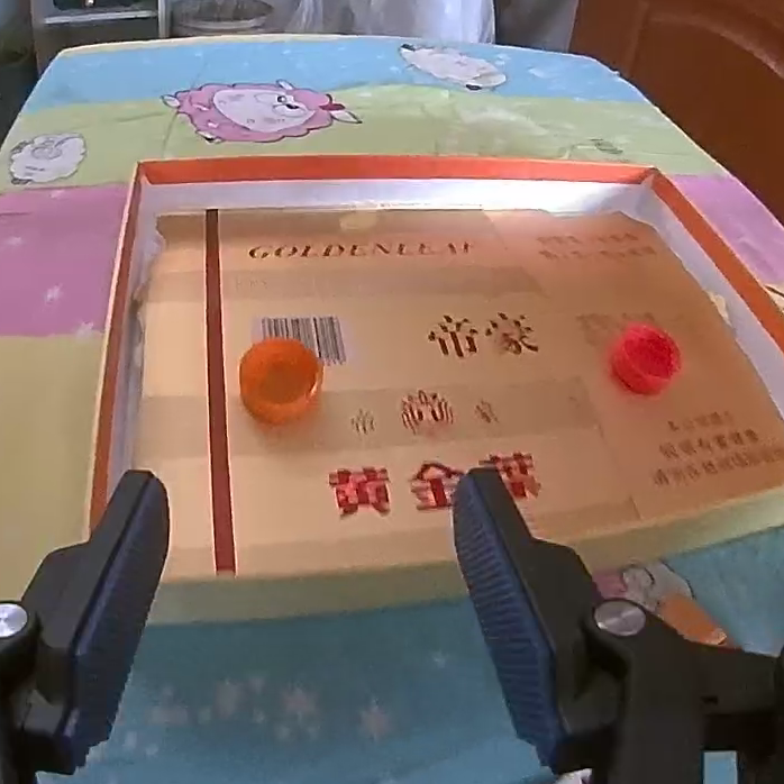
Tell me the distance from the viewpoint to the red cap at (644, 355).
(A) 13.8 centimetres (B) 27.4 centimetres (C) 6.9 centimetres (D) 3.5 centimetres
B
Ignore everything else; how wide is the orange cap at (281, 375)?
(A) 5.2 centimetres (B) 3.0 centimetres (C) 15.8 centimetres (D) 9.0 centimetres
B
